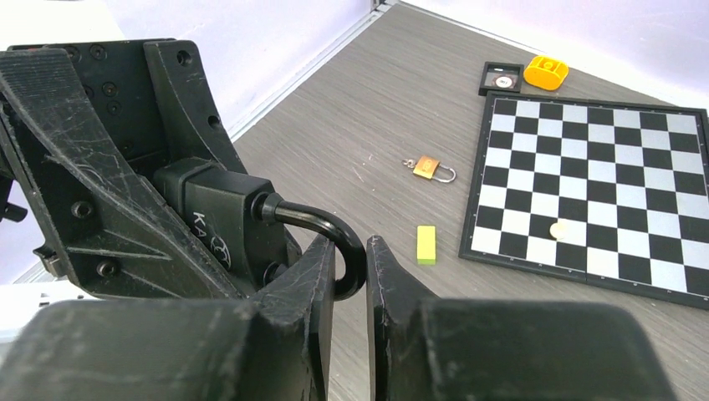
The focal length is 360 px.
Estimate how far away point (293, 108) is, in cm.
70.6
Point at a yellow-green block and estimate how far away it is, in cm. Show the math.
Location: (426, 230)
Edges: (426, 225), (426, 264)
Span in pixels = 264 - 225 = 39 px
True span ≈ 5.5 cm
Distance = focal length * true span / span in pixels = 360 * 5.5 / 39 = 50.8 cm
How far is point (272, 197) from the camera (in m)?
0.14
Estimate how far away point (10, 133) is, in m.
0.12
